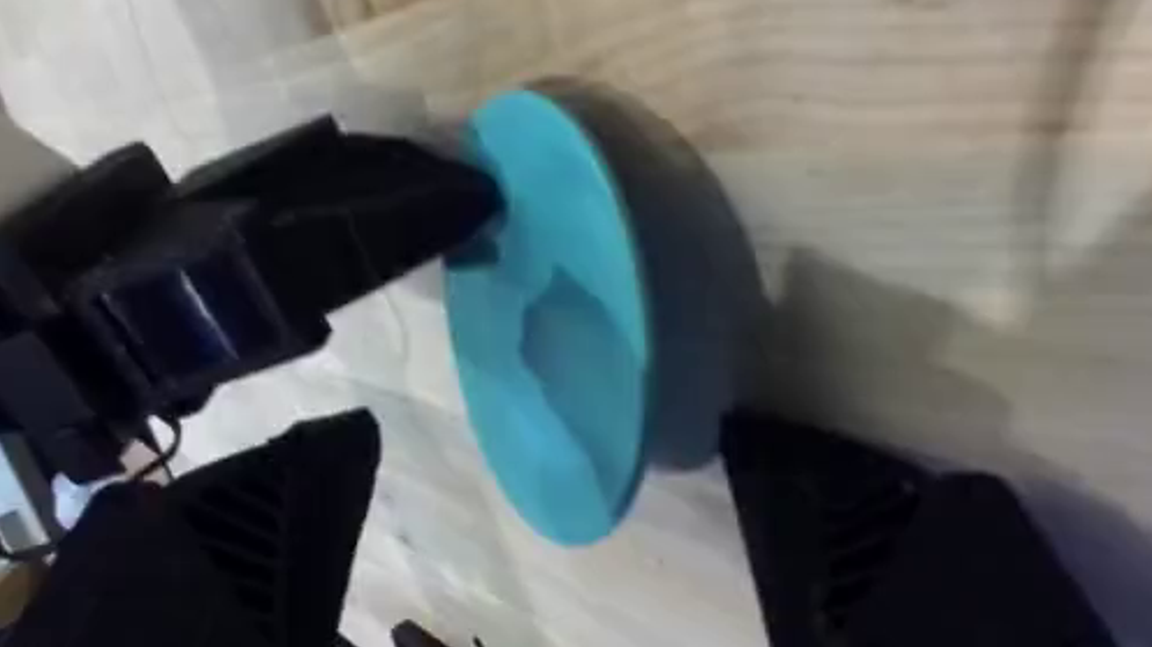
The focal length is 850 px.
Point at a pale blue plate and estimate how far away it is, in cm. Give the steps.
Pixel: (545, 284)
Opposite edges: (527, 90), (570, 543)
Span in the image = √((570 − 527)² + (543 − 90)²) = 455 px
Real span ≈ 11.4 cm
Distance from the camera = focal length × real span / span in the image = 850 × 11.4 / 455 = 21.3 cm
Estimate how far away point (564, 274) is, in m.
0.212
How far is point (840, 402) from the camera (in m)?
0.182
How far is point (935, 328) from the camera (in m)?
0.159
